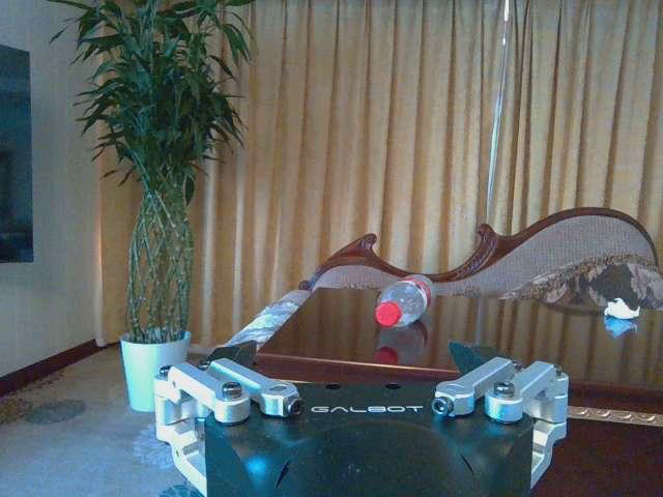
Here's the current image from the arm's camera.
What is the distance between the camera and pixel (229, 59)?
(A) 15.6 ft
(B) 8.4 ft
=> (B) 8.4 ft
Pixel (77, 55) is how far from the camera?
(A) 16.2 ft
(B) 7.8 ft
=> (B) 7.8 ft
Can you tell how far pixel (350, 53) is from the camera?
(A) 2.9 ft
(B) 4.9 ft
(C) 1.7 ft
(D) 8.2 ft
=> (D) 8.2 ft
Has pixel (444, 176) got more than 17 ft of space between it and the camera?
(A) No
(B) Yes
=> (A) No
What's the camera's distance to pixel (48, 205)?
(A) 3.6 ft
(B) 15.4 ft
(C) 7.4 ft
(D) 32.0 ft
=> (C) 7.4 ft
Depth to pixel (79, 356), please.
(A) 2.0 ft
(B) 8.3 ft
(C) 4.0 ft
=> (B) 8.3 ft
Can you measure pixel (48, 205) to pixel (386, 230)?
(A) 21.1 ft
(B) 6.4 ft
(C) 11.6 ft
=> (B) 6.4 ft
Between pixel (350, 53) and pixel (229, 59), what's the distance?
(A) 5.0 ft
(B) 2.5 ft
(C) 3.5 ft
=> (B) 2.5 ft
